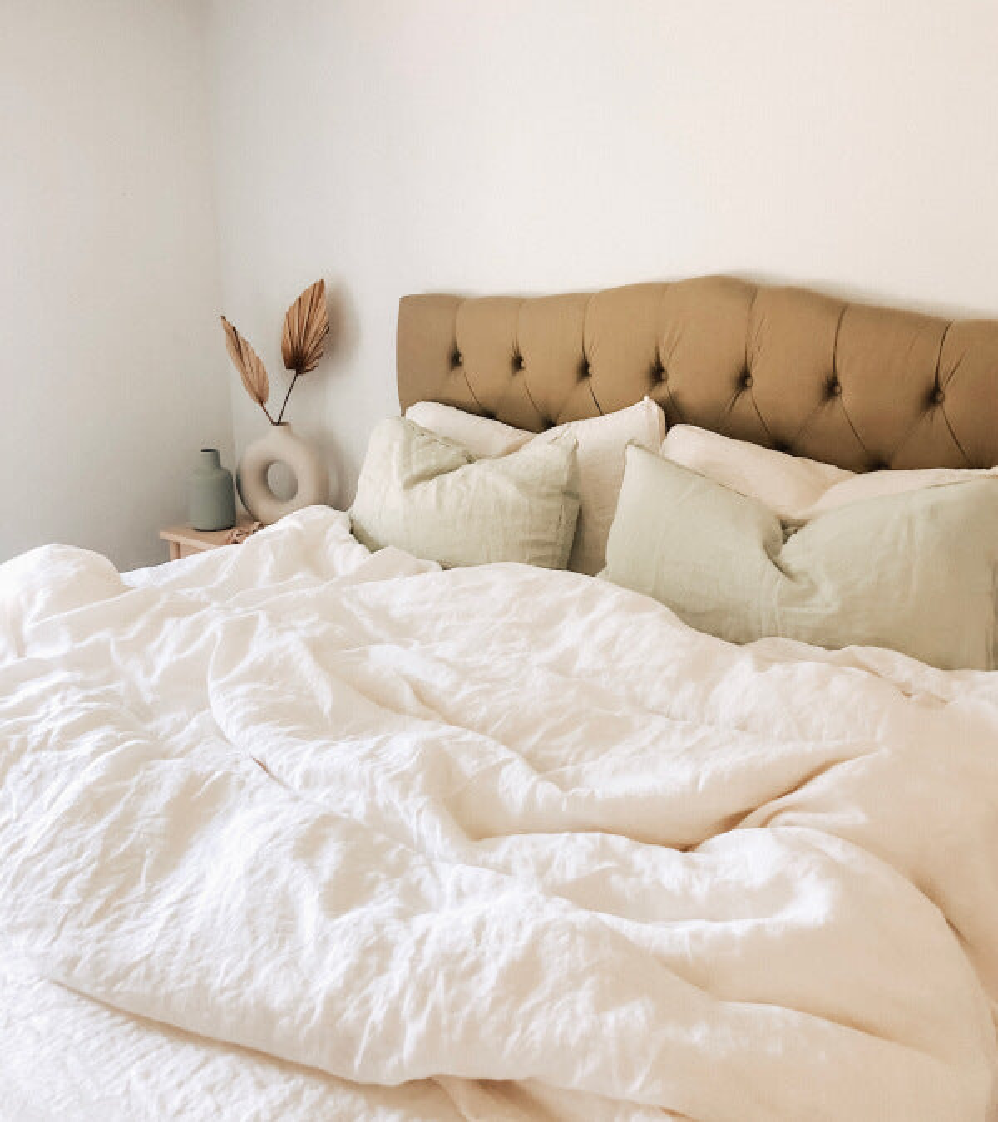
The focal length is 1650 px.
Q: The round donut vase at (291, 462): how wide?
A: 0.8 feet
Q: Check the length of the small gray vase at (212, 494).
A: 0.7 feet
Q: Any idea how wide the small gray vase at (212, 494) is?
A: 0.4 feet
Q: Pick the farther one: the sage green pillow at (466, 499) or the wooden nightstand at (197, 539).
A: The wooden nightstand
